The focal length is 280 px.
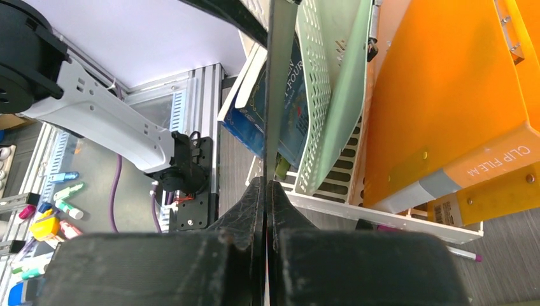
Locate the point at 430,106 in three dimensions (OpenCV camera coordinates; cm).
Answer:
(15.8, -4.7, 27.2)

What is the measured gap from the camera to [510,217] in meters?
0.40

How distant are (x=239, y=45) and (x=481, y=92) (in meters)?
0.56

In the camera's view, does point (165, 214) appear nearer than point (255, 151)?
No

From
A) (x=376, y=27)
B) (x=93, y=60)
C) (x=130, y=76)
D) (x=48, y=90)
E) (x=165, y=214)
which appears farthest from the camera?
(x=130, y=76)

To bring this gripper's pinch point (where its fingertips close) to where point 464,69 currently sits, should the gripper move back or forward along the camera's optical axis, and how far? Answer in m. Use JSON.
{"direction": "forward", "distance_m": 0.073}

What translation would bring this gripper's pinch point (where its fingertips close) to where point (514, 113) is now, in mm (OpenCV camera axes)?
(154, -42, 20)

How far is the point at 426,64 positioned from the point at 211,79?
521 millimetres

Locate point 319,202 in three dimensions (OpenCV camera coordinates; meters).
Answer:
(0.073, 0.073, 0.415)

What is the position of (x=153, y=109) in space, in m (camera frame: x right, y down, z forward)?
(-0.305, -0.114, 0.711)

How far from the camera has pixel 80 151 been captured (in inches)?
28.62

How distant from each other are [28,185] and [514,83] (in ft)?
3.25

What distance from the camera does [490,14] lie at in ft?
0.65

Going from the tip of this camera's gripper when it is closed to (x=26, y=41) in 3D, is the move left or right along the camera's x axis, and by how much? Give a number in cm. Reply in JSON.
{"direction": "left", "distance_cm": 22.5}

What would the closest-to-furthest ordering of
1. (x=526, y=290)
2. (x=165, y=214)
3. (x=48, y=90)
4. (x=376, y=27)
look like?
(x=376, y=27)
(x=48, y=90)
(x=526, y=290)
(x=165, y=214)

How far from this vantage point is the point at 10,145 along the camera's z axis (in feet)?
6.85

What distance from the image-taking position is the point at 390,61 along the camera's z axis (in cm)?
42.1

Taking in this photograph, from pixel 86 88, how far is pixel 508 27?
39.3cm

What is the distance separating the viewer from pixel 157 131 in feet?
1.40

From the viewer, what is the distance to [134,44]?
639 millimetres

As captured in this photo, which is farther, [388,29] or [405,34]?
[388,29]

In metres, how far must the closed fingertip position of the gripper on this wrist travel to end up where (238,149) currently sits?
0.44

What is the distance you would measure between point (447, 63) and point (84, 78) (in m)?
0.38

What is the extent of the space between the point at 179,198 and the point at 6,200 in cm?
52.3

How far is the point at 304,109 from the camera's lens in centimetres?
48.0

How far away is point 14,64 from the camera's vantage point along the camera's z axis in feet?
0.78
